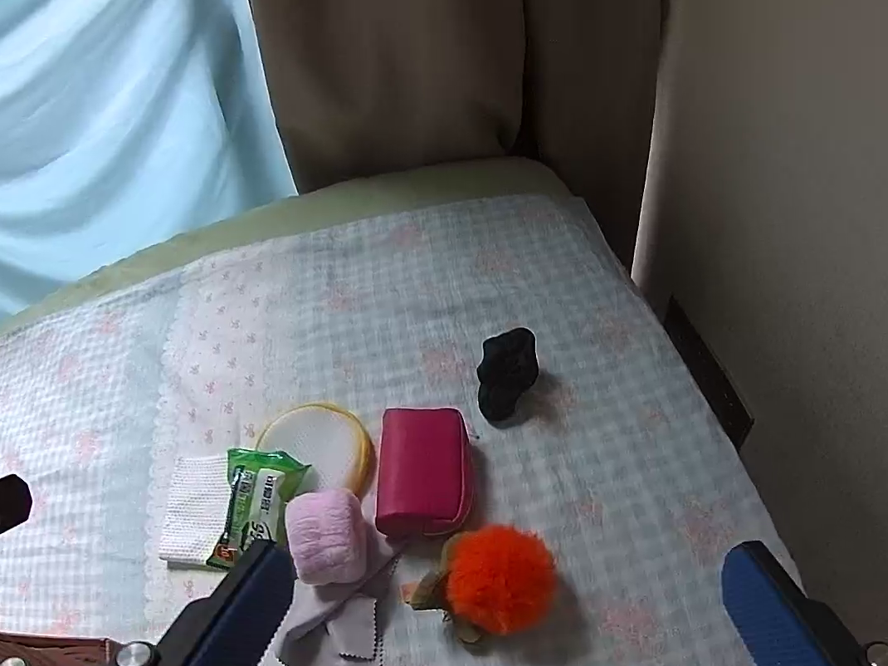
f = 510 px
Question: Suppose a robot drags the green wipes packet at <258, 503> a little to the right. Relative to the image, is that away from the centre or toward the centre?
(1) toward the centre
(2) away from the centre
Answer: 1

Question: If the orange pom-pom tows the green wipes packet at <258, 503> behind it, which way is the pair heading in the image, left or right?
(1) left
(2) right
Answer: 2

